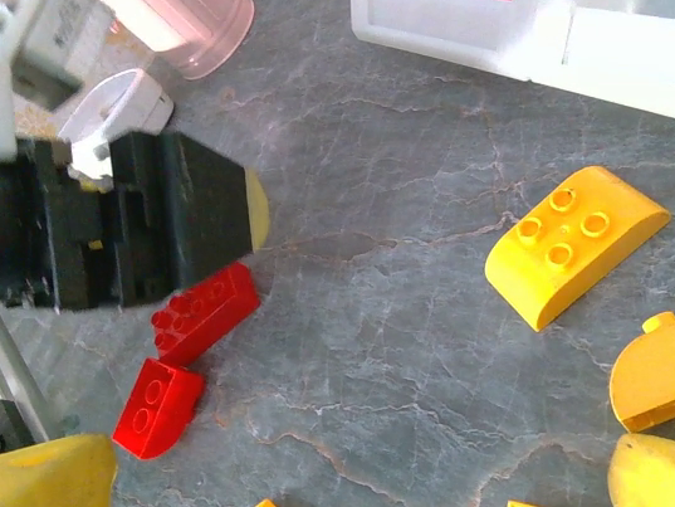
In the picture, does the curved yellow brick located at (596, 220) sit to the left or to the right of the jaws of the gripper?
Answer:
right
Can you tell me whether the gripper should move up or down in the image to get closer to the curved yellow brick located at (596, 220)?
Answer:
up
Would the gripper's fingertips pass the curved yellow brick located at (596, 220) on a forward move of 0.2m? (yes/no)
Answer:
yes
